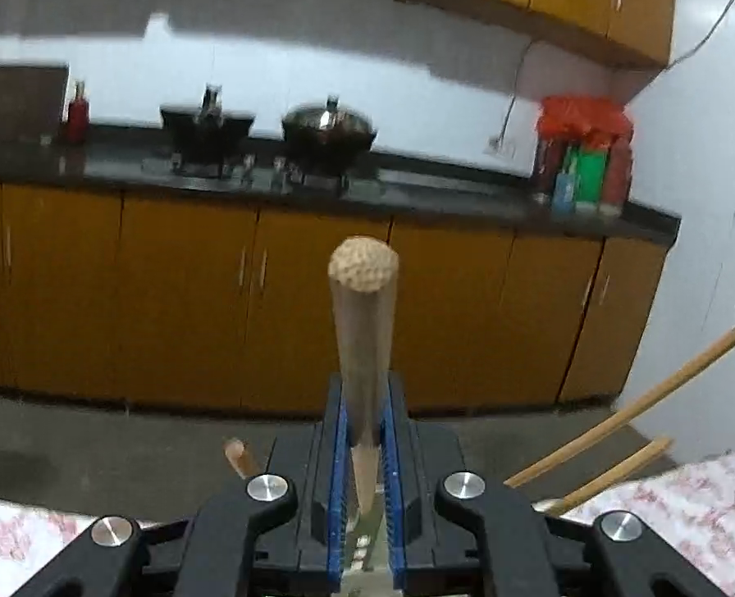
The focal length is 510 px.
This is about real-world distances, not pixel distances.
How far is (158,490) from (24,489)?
38.6 cm

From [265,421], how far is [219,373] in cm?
24.9

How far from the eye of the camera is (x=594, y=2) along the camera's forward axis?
5.045ft

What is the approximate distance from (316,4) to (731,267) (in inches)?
71.88

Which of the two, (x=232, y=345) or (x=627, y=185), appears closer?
(x=232, y=345)

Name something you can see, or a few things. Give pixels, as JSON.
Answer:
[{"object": "chopstick", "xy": [363, 319]}]

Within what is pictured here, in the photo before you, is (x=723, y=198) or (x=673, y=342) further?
(x=673, y=342)

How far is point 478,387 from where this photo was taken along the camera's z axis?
176.4 centimetres

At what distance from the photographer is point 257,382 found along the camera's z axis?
1542 mm

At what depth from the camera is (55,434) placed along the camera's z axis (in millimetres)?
1295

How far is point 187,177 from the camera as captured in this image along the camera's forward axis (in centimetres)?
133.5

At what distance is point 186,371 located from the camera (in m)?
1.47

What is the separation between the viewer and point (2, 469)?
1.09 meters

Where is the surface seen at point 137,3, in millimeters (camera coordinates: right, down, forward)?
(-859, -1076, 1501)

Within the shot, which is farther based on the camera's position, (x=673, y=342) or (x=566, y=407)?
(x=566, y=407)

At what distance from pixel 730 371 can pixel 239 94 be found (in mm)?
2069

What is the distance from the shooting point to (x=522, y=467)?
1.57m

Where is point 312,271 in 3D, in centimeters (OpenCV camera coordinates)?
(-15.9, -7.8, 144.7)
